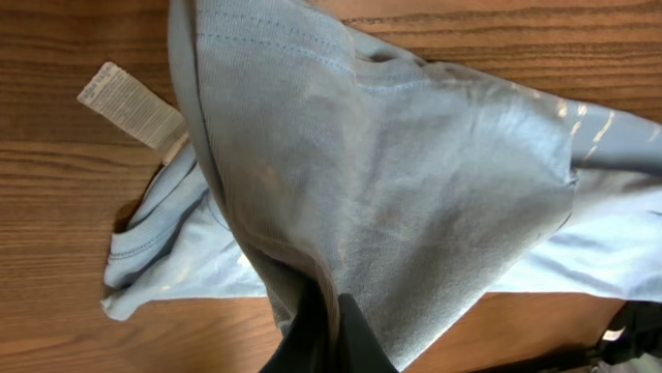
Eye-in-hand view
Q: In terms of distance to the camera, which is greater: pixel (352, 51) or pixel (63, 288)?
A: pixel (63, 288)
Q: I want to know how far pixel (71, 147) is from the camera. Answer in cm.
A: 17.4 centimetres, roughly.
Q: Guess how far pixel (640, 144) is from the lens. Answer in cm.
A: 27.7 centimetres or so.
